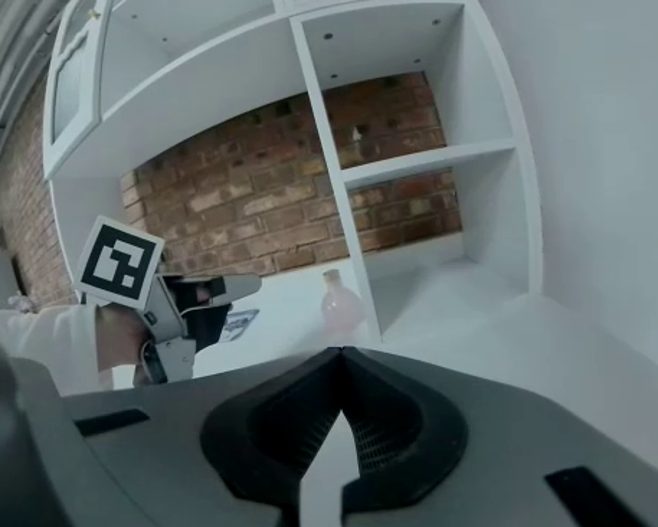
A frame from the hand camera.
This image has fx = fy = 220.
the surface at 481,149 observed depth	22.0 cm
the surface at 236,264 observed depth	64.0 cm
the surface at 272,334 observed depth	43.6 cm
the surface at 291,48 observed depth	26.1 cm
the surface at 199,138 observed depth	53.7 cm
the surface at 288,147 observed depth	52.5 cm
